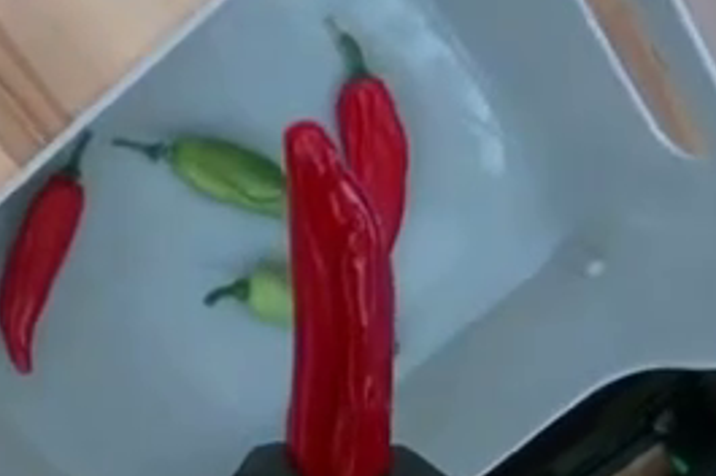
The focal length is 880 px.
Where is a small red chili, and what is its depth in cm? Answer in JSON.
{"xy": [341, 277], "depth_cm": 10.0}
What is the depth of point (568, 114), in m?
0.228
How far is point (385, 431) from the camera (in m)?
0.100
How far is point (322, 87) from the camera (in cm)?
23.8
